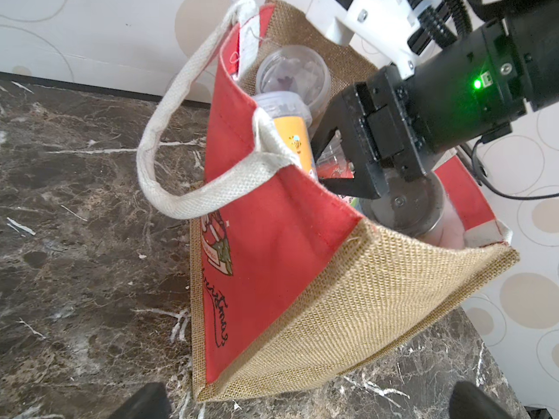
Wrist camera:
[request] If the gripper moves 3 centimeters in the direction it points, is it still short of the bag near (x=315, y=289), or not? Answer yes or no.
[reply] yes
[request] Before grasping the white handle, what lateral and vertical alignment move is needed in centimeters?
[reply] 3.2 left, 4.3 up
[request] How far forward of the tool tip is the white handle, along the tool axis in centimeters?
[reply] 9.4
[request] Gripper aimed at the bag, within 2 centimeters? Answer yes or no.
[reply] yes
